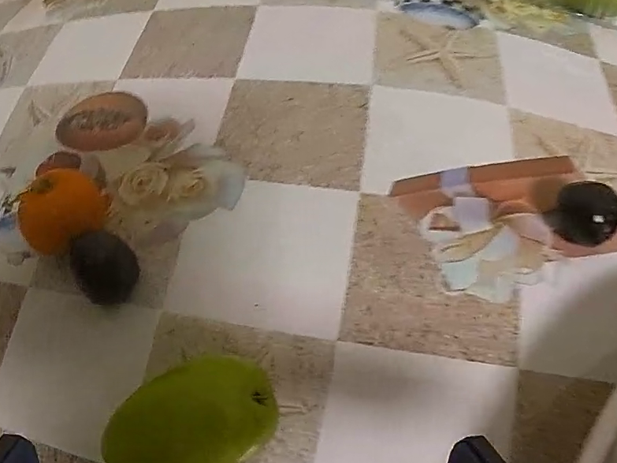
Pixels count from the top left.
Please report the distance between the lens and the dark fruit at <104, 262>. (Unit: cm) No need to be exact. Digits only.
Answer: 17
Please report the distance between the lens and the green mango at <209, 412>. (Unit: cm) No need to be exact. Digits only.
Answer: 13
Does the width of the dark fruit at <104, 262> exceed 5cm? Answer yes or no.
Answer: no
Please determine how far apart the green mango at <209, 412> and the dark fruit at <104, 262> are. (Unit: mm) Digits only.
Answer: 71
